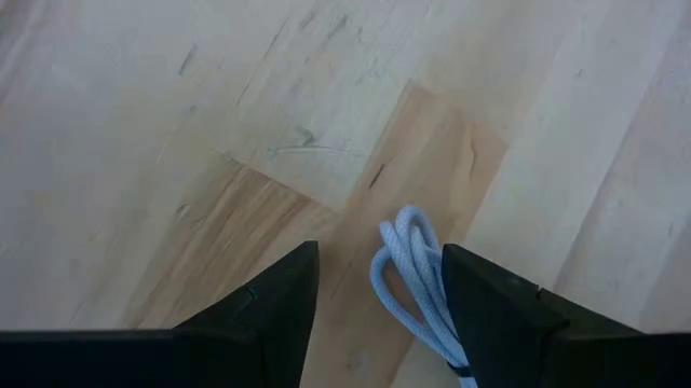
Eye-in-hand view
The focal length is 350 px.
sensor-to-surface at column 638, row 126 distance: 14.1 centimetres
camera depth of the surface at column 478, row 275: 8.2 centimetres
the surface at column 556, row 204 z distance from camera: 13.4 centimetres
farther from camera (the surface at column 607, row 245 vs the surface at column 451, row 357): the surface at column 607, row 245
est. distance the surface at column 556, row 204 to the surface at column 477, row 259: 6.3 centimetres
